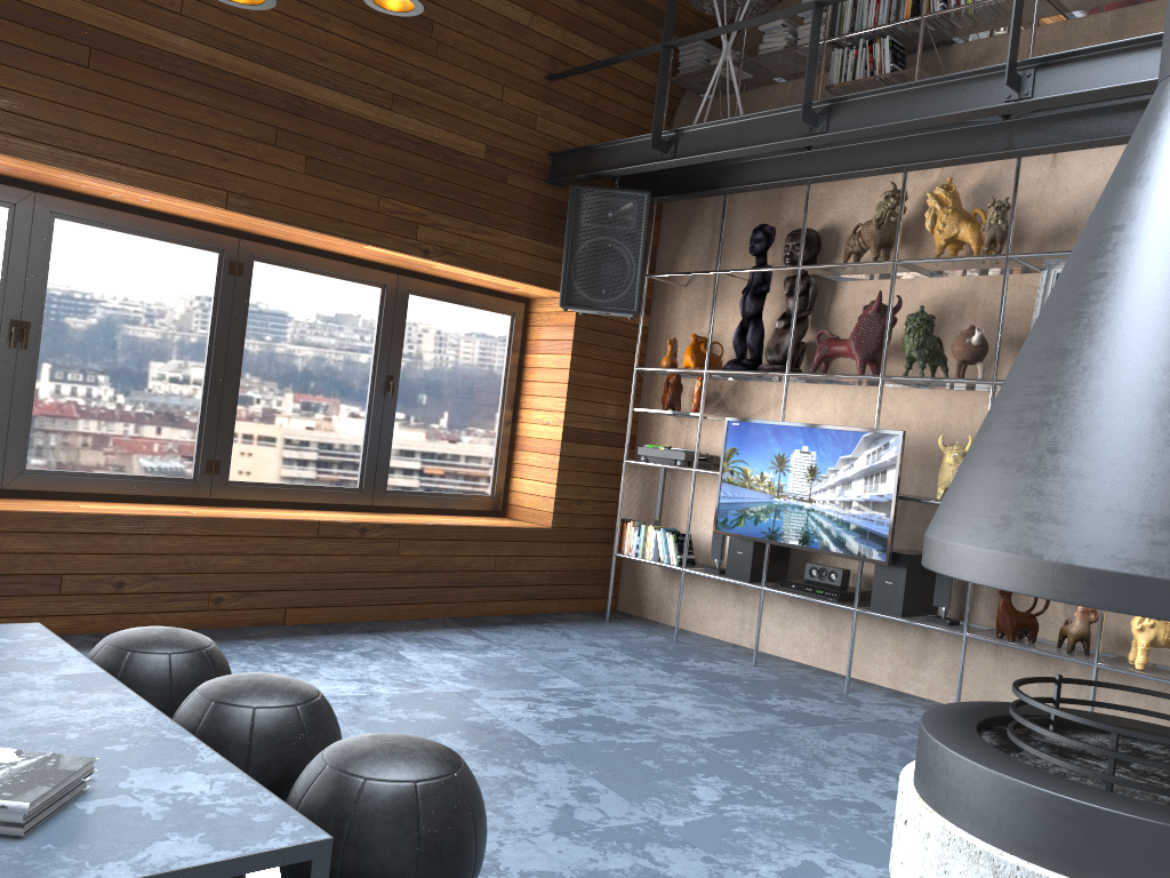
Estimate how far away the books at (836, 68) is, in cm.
545.8
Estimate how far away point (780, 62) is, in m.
5.80
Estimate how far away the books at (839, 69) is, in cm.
545.6
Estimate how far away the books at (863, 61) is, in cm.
532.8
